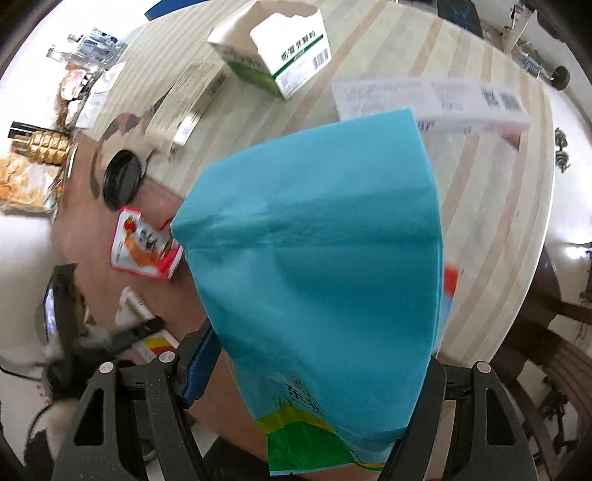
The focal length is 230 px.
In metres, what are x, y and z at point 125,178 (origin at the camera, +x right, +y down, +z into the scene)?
(-0.240, -0.104, 0.251)

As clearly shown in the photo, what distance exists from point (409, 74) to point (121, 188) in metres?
0.39

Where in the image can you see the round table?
[491,155]

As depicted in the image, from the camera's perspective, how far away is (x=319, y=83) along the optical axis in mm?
188

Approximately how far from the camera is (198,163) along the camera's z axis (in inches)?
8.78

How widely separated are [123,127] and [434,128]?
1.474ft

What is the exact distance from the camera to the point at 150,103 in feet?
0.82

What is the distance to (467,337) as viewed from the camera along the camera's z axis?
161mm

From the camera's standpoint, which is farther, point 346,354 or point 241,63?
point 241,63

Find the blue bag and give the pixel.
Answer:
[325,259]

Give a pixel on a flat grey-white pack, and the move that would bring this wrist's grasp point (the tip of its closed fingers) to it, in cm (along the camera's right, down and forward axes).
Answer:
[193, 99], offset (-11.8, -21.4, 7.8)

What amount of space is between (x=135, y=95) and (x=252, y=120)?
0.29 meters

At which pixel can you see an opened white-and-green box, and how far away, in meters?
(281,55), 0.140 meters

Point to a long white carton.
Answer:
(436, 101)

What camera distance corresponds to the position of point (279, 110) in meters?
0.20

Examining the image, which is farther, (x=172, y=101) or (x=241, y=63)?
(x=172, y=101)

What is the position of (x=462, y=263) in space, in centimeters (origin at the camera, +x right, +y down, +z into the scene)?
(15.1, 1.2, 16.3)

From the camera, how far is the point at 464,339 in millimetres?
161

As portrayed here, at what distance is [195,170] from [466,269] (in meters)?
0.29

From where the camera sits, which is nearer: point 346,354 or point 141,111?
point 346,354

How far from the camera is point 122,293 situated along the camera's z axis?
0.869 feet

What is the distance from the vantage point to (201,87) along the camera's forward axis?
0.21 metres
